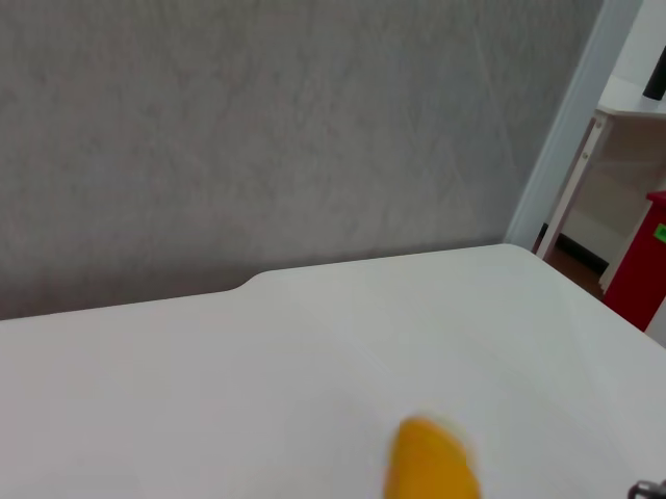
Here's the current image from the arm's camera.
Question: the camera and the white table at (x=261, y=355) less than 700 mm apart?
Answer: yep

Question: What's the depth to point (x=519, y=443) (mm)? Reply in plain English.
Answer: From the lens, point (x=519, y=443) is about 504 mm away.

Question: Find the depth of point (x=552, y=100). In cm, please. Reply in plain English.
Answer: In camera coordinates, point (x=552, y=100) has a depth of 70.9 cm.

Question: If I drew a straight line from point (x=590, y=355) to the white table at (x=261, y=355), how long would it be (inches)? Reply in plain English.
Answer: In the real scene, point (x=590, y=355) and the white table at (x=261, y=355) are separated by 13.2 in, point to point.

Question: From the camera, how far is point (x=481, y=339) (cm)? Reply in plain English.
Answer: Along the camera's viewing axis, point (x=481, y=339) is 62.2 cm out.

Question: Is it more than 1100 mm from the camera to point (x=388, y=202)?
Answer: nope

